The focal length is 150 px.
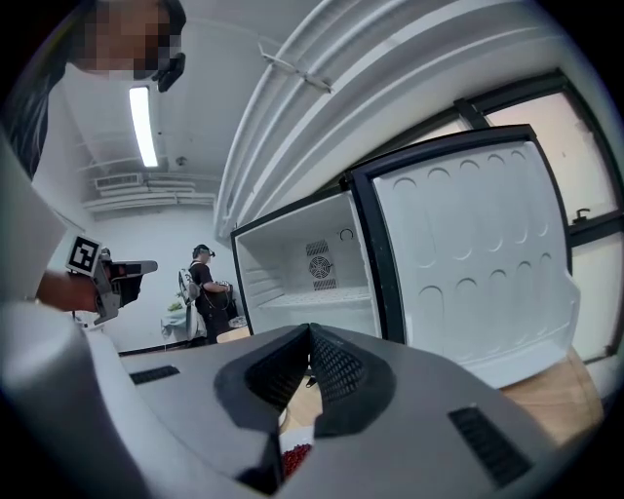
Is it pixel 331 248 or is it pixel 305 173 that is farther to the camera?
pixel 305 173

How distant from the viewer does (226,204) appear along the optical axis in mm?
1631

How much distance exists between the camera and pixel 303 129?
885mm

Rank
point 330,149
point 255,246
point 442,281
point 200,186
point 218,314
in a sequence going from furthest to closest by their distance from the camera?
point 200,186, point 218,314, point 330,149, point 255,246, point 442,281

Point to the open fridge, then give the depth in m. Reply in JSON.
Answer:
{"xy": [307, 274], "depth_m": 0.573}

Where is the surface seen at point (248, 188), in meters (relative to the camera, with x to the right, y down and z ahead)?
(-0.681, -0.687, 1.449)

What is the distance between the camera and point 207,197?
2.401 m

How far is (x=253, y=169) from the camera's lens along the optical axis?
3.855ft

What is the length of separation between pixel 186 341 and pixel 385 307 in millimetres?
3024

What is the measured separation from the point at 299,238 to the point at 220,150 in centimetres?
249.3

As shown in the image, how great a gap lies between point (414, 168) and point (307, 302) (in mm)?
380

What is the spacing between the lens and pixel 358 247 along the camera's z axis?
489mm

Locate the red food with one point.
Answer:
(295, 455)

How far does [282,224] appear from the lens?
1.350 ft

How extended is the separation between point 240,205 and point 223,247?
1427 millimetres

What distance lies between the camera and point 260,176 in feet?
4.277

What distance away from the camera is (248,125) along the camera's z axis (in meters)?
0.719

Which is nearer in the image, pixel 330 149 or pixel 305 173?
pixel 330 149

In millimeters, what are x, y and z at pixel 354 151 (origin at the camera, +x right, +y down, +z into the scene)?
(310, -725, 920)
